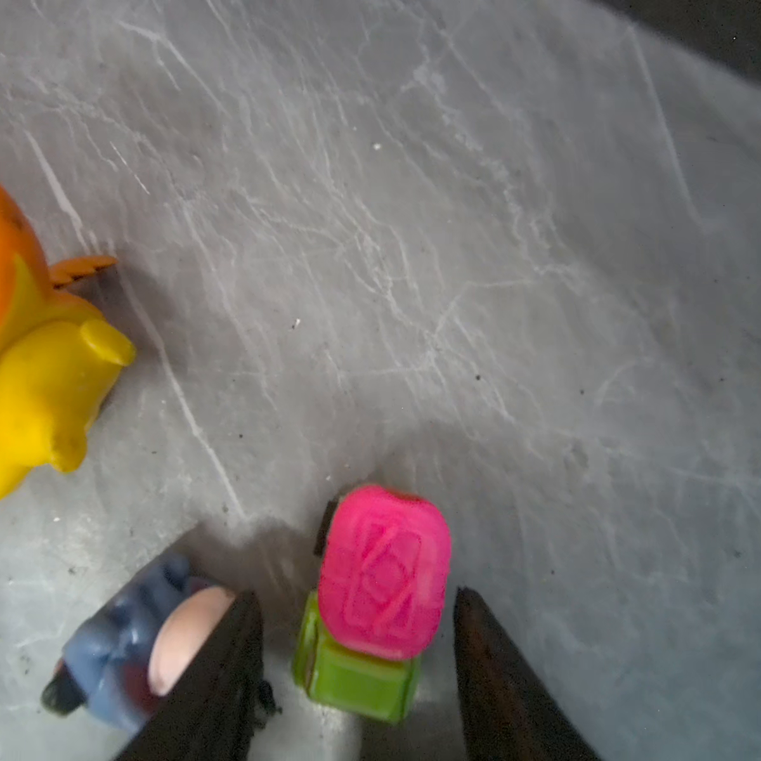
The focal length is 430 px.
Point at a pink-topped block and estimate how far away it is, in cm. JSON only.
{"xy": [385, 566], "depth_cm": 8.3}
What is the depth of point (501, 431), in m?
0.116
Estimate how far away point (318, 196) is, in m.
0.122
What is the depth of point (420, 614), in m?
0.082
